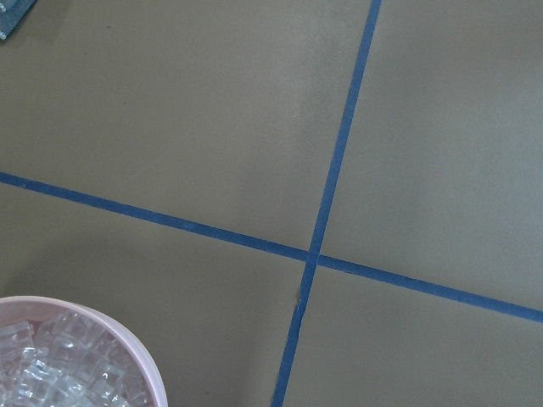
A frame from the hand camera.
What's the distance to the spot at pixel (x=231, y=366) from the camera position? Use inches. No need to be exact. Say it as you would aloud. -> fourteen inches
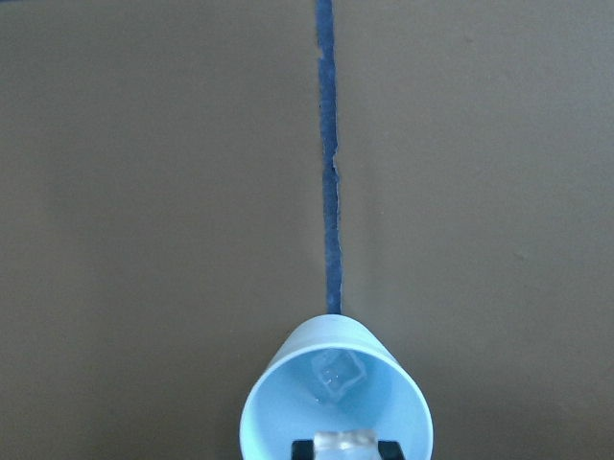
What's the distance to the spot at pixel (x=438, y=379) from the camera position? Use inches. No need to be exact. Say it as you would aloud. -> ten inches
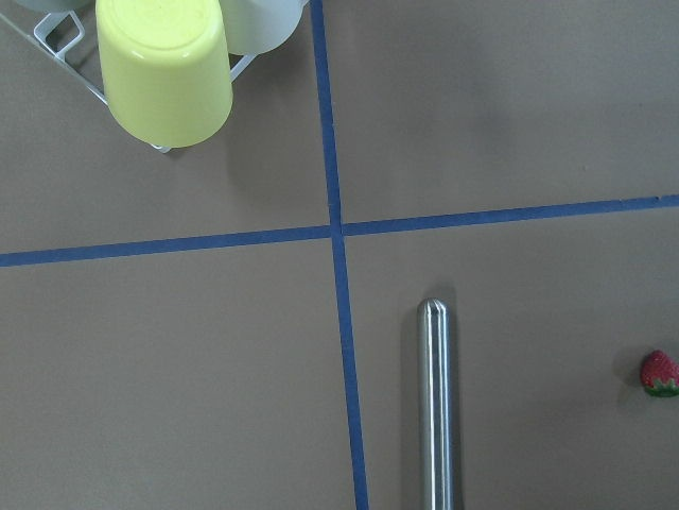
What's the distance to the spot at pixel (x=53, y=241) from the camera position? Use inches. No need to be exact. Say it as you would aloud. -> fifteen inches
